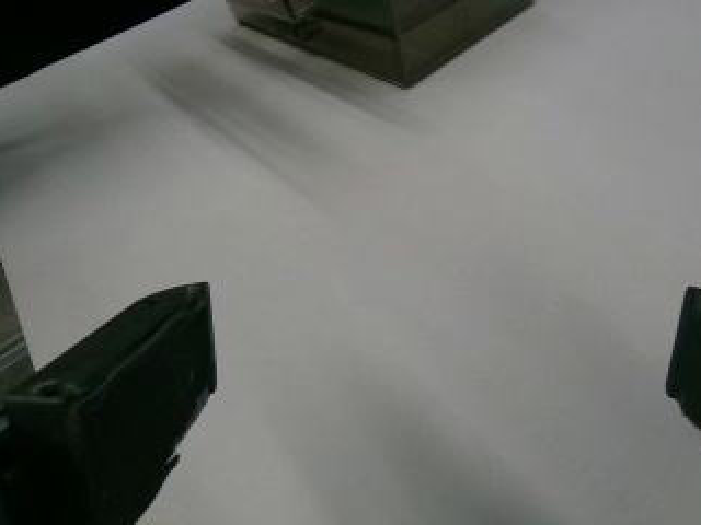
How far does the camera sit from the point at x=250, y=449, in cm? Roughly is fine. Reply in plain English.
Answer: It's about 18 centimetres away.
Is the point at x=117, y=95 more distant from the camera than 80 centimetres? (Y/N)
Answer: N
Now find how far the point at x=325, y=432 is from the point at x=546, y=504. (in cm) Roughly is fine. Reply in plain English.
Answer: Around 8 centimetres, point to point.
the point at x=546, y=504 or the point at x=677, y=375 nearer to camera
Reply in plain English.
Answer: The point at x=677, y=375 is closer to the camera.
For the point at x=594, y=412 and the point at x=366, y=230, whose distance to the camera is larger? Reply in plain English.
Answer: The point at x=366, y=230, I'd say.
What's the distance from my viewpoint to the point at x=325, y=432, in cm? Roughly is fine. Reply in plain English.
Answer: The point at x=325, y=432 sits about 17 centimetres away.
